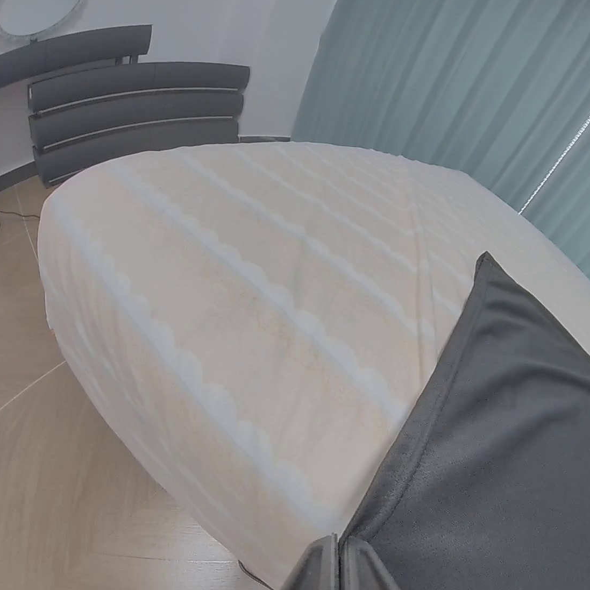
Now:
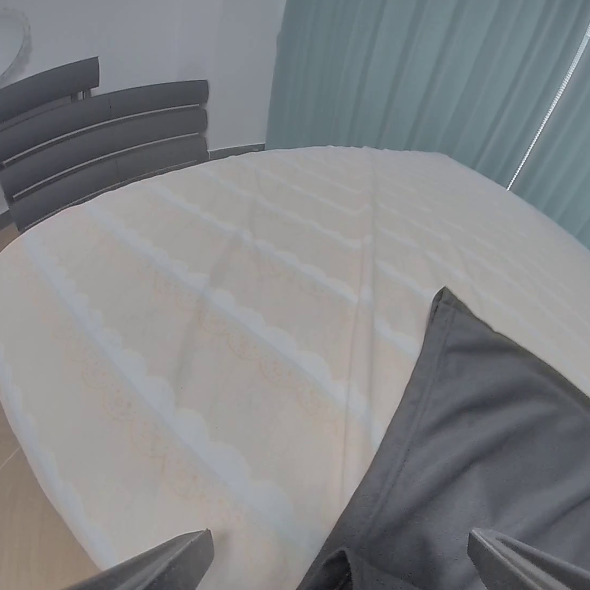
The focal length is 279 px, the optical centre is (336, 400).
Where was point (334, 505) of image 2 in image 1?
[416, 394]
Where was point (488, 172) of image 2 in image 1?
[503, 195]
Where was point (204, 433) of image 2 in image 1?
[321, 328]
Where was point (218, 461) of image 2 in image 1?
[333, 349]
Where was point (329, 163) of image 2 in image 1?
[375, 165]
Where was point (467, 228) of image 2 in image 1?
[488, 238]
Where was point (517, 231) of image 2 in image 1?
[527, 249]
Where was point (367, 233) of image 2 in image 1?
[415, 226]
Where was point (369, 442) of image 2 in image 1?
[435, 359]
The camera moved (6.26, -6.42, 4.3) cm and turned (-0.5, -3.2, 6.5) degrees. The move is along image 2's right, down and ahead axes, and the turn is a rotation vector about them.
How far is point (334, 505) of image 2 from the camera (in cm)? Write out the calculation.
In image 1: (416, 394)
Lens distortion: small
Without the rotation = (416, 394) rotated by (0.5, 3.2, -6.5) degrees = (432, 381)
Shift in y = 381 - 505 = -124 px
Pixels from centre = 381 - 400 = -19 px
Depth = (focal length · move down - pixels from centre · move ahead) / shift = (279 · (-6.42) - (-19) · 4.3) / (-124) = (-1791.18 - (-81.7)) / (-124) = -1709.48 / (-124) = 13.8 cm
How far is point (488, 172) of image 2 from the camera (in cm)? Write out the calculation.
In image 1: (503, 195)
Lens distortion: too large to triangulate
Depth by eye ≈ 102.7 cm
